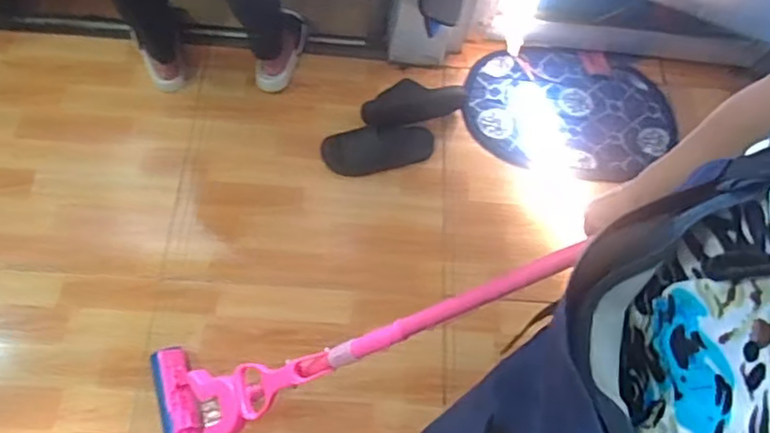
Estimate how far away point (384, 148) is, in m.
1.419
